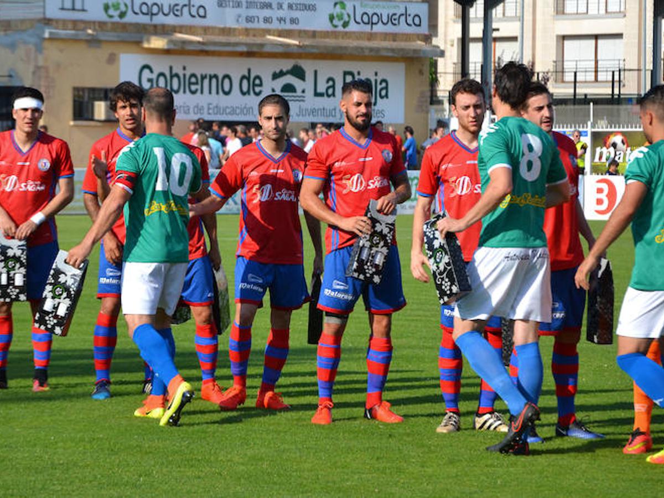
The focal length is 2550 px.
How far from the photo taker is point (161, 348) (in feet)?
51.9

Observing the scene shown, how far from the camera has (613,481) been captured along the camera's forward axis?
13.2 meters

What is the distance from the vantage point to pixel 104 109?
2957 inches

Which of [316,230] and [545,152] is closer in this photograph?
[545,152]

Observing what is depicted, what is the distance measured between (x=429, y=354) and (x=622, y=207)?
9.26m

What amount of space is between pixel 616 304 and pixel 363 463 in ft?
51.3

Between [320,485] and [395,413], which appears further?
[395,413]

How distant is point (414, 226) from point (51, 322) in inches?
151

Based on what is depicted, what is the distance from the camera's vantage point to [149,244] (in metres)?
15.9

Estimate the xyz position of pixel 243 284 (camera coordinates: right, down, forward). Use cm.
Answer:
(-61, 24, 1757)

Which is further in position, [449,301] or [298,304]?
[298,304]

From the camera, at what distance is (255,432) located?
1589 centimetres

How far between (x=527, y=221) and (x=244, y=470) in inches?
84.3

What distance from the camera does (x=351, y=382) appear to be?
19925 mm

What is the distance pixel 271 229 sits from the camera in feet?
57.4

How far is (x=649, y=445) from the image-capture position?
578 inches

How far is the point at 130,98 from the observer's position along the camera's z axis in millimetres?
18125

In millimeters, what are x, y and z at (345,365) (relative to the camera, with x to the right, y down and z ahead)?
(115, 987, 21628)

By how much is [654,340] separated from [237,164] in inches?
172

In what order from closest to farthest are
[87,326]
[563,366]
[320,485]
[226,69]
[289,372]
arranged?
[320,485], [563,366], [289,372], [87,326], [226,69]

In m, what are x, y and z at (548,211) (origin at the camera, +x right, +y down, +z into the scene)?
(1.35, -0.23, 15.98)

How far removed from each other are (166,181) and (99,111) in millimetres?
59581

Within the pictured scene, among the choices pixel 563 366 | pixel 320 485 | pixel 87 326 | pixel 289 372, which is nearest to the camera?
pixel 320 485
